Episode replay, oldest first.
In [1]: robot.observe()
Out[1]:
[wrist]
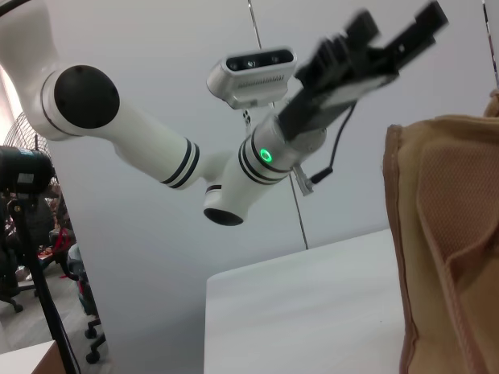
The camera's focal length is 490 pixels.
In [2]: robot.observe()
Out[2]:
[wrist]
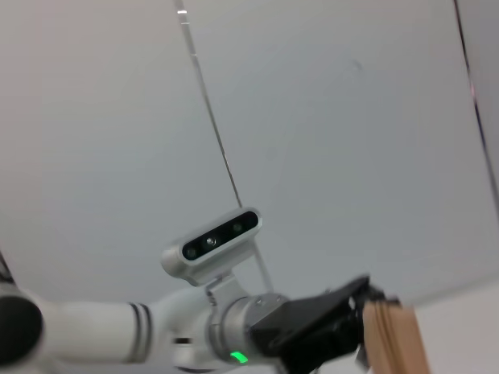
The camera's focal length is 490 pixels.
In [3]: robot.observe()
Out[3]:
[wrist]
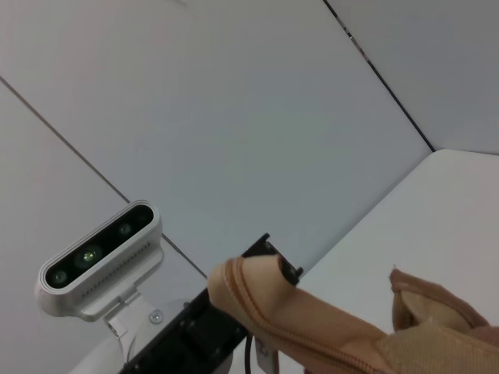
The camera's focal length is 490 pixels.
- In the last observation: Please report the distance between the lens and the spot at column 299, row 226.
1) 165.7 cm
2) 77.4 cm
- 2) 77.4 cm
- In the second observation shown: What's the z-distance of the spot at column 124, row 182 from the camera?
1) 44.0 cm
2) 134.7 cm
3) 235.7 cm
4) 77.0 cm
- 4) 77.0 cm
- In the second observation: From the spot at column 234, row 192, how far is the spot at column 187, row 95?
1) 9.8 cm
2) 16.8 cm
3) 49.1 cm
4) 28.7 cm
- 2) 16.8 cm
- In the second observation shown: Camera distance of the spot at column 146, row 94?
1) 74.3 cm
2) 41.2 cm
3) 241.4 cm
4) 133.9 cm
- 1) 74.3 cm
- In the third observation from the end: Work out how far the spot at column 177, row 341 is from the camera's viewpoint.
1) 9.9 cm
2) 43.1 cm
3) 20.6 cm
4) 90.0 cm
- 4) 90.0 cm
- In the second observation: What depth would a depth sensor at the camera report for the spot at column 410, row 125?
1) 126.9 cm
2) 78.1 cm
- 2) 78.1 cm
